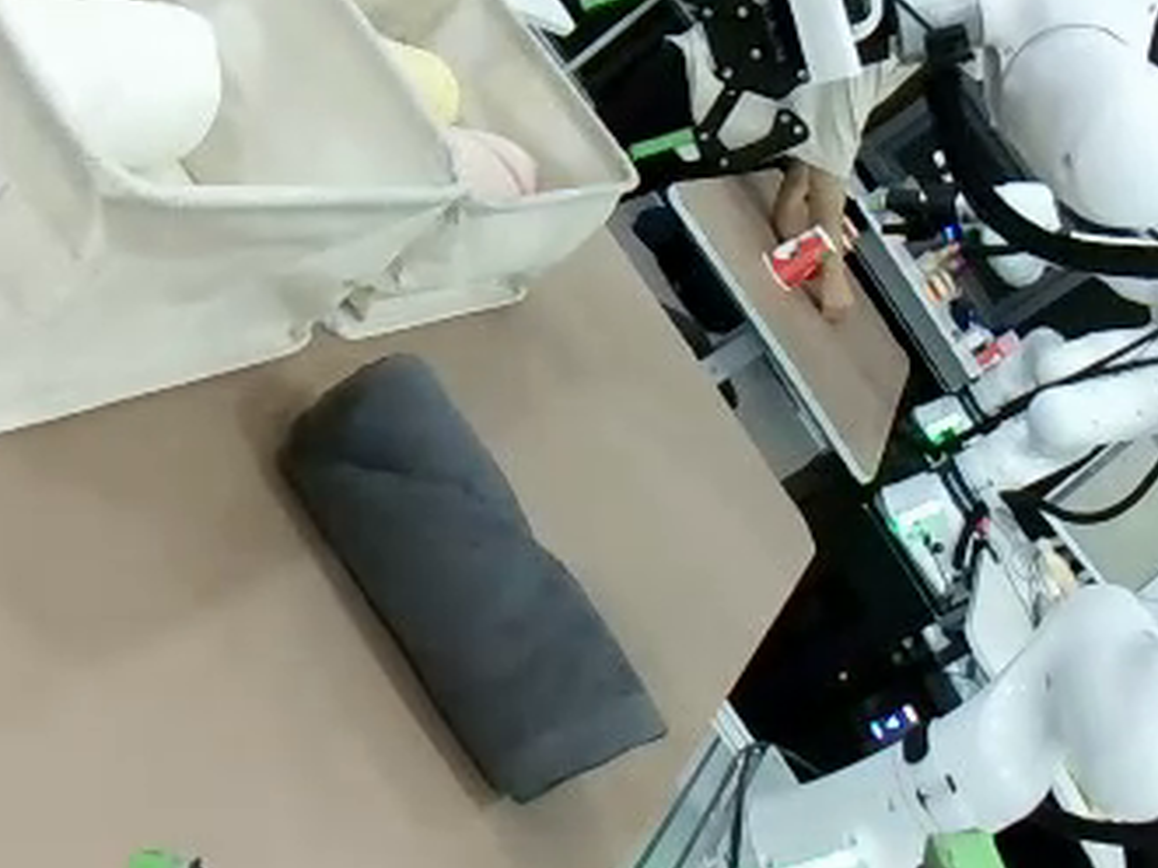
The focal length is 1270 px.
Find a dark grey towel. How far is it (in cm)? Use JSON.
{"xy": [491, 617], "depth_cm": 55.2}
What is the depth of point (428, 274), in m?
0.70
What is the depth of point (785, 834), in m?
1.07
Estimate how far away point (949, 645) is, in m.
2.13
